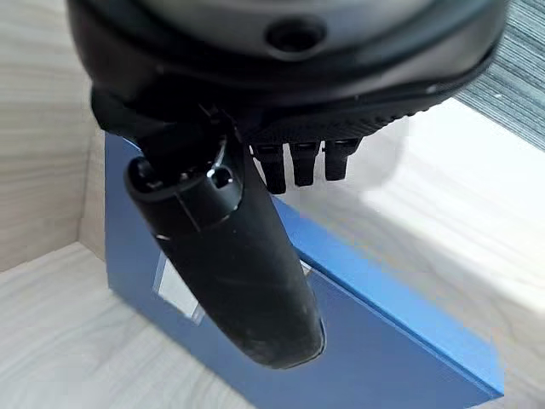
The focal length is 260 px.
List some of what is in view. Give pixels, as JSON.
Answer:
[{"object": "pale label", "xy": [175, 294]}, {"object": "blue folder", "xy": [357, 342]}]

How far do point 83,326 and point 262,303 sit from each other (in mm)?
301

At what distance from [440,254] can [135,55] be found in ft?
0.85

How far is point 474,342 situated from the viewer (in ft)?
0.50

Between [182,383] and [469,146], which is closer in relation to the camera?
[469,146]

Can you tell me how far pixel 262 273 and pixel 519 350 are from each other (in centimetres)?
29.9

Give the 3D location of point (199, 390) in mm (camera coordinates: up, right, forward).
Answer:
(-194, -78, 282)

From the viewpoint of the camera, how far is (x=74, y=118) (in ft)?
0.86

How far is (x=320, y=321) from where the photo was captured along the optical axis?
0.10 meters

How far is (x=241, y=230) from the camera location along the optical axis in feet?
0.21

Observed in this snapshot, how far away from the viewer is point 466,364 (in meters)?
0.13

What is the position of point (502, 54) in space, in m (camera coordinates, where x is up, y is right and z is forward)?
(0.333, 0.485, 0.533)

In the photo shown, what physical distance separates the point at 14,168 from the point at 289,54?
1.029 feet

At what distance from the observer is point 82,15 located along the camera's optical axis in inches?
1.72

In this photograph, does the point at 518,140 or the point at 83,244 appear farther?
the point at 83,244

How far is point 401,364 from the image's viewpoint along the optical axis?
0.14m

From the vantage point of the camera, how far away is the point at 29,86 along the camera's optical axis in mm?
211

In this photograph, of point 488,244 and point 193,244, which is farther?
point 488,244
